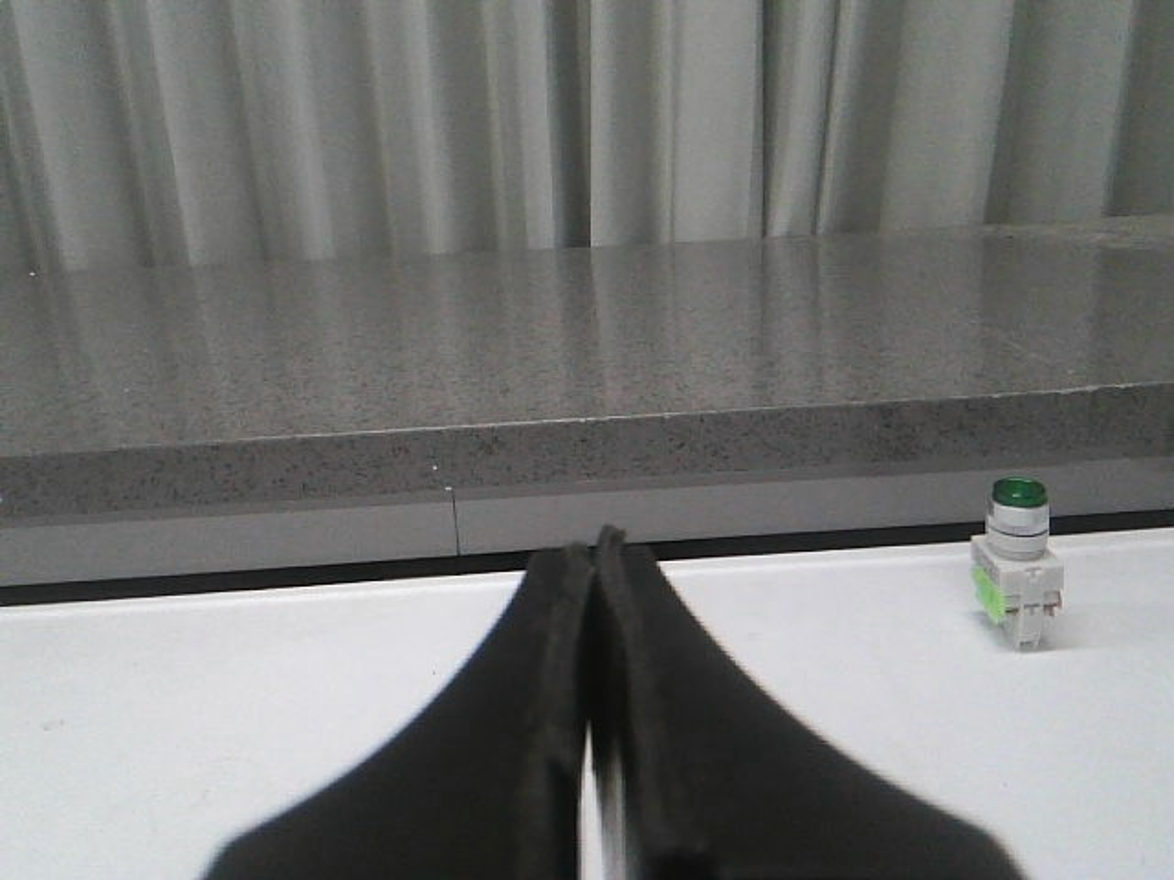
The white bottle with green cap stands 8.0 cm high.
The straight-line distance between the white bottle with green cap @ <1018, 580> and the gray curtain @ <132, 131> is 110.8 cm.
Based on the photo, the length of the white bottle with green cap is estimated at 8.3 cm.
